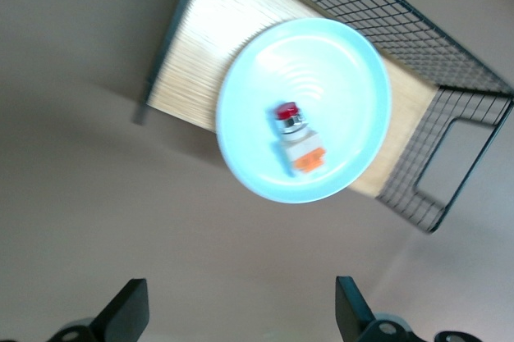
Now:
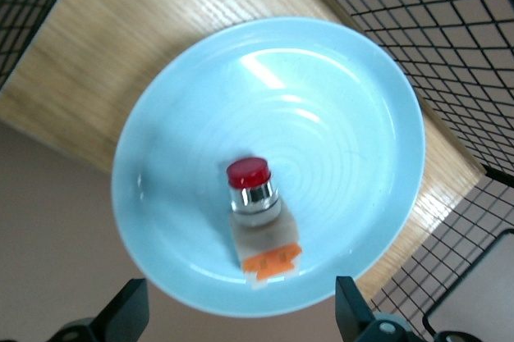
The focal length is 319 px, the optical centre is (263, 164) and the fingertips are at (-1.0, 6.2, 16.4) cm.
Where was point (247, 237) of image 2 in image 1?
[292, 147]
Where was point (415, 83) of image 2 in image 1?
[373, 39]
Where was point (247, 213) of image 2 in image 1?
[290, 132]
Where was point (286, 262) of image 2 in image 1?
[318, 159]
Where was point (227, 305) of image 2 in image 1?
[288, 196]
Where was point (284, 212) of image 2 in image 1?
[311, 129]
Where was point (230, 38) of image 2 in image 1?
[263, 40]
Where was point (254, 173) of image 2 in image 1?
[289, 109]
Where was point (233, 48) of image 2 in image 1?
[265, 45]
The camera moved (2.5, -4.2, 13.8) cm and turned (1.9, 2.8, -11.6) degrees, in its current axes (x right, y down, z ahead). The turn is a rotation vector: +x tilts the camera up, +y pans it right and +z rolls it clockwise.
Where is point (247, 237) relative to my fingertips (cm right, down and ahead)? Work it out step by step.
In image 1: (292, 147)
Lens distortion: small
With the camera's turn undone = (292, 147) rotated by (-1.9, -2.8, 11.6) degrees = (278, 162)
Disparity in y = 162 - 237 = -75 px
Pixels from centre = 162 - 164 = -2 px
Depth = (focal length * move down - pixels from centre * move ahead) / disparity = (319 * (-4.2) - (-2) * 13.8) / (-75) = (-1339.8 - (-27.6)) / (-75) = -1312.2 / (-75) = 17.5 cm
Right of the camera = (x - centre x) * depth / focal length = (247 - 263) * 17.5 / 319 = -0.9 cm
Down from the camera = (y - centre y) * depth / focal length = (237 - 164) * 17.5 / 319 = 4.0 cm
Offset = (right, down, depth) - fingertips = (-0.9, 4.0, 17.5) - (-1.0, 6.2, 16.4) = (0.1, -2.2, 1.1) cm
Between the fingers? no
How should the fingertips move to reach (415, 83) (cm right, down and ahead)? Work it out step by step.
In image 1: (373, 39)
Lens distortion: small
With the camera's turn undone = (373, 39) rotated by (-1.9, -2.8, 11.6) degrees = (376, 75)
Disparity in x = 376 - 415 = -39 px
Pixels from centre = 376 - 263 = 113 px
Depth = (focal length * move right - pixels from centre * move ahead) / disparity = (319 * 2.5 - 113 * 13.8) / (-39) = (797.5 - 1559.4) / (-39) = -761.9 / (-39) = 19.5 cm
Right of the camera = (x - centre x) * depth / focal length = (415 - 263) * 19.5 / 319 = 9.3 cm
Down from the camera = (y - centre y) * depth / focal length = (83 - 164) * 19.5 / 319 = -5.0 cm
Offset = (right, down, depth) - fingertips = (9.3, -5.0, 19.5) - (-1.0, 6.2, 16.4) = (10.3, -11.2, 3.1) cm
Between the fingers? no
